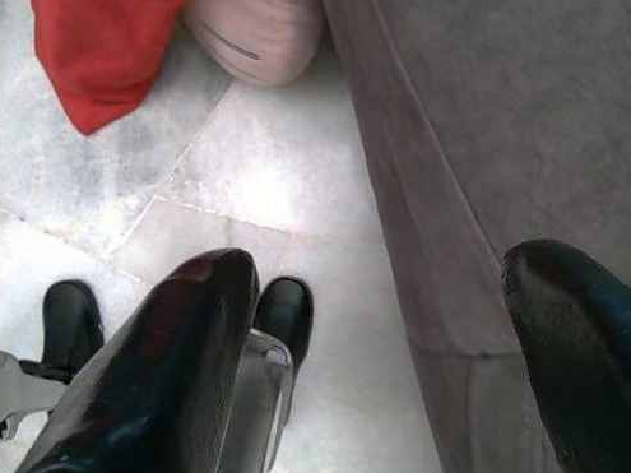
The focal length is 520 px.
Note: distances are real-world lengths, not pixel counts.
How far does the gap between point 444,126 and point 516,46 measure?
0.047 m

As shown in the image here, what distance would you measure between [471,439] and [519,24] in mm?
197

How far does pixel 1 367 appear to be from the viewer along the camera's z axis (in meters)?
0.447

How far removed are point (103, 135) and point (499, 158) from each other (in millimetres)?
587

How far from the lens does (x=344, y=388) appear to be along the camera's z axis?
64.4 cm

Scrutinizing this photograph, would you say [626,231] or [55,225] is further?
[55,225]

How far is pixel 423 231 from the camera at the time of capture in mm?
268

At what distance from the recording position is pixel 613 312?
68 millimetres

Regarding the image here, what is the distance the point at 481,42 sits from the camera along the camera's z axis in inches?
8.79

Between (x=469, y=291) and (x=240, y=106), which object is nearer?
(x=469, y=291)

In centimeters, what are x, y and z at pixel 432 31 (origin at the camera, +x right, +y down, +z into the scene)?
(5.6, -9.7, 23.8)

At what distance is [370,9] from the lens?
272 mm

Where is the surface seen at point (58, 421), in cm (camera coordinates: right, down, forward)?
(-3.1, 2.3, 6.5)

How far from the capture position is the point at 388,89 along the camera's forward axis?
275mm

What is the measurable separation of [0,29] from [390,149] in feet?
2.176

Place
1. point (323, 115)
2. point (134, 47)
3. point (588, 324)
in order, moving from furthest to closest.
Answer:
1. point (323, 115)
2. point (134, 47)
3. point (588, 324)

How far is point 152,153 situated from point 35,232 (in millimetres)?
188

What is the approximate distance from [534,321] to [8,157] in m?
0.762

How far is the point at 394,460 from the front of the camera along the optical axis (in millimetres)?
636

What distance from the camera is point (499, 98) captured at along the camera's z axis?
0.221 metres

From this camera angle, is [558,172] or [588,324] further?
[558,172]

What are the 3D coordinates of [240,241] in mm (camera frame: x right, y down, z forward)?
(-95, 7, 660)

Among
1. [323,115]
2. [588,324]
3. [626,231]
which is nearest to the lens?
[588,324]
